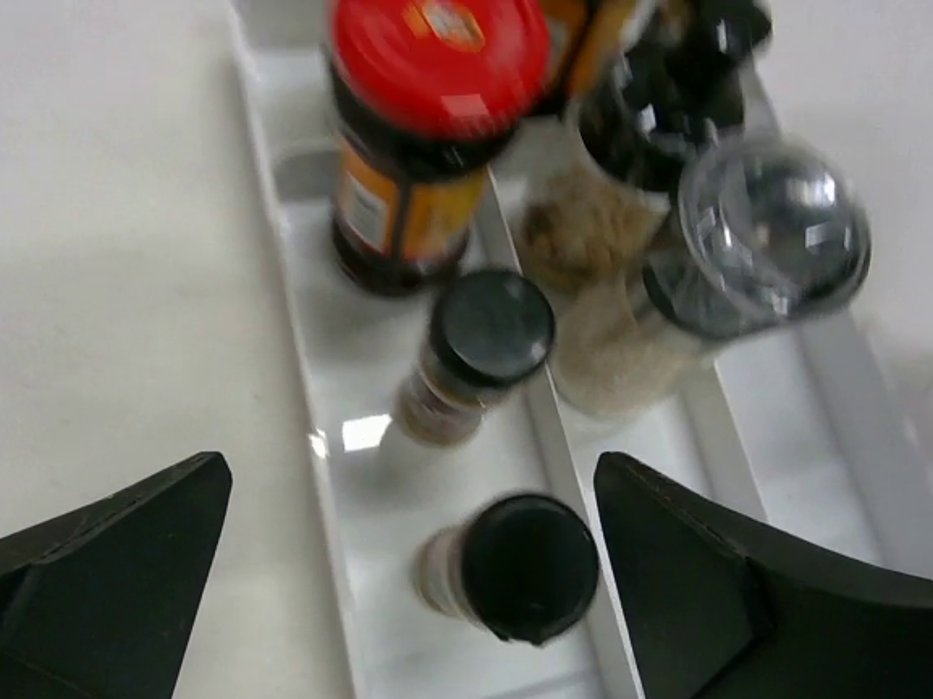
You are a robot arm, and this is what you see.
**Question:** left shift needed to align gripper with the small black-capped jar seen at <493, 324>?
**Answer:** Nope.

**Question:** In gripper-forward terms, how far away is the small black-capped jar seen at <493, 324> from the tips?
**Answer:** Roughly 5.7 cm ahead of the tips.

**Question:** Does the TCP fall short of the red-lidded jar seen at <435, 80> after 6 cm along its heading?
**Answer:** Yep.

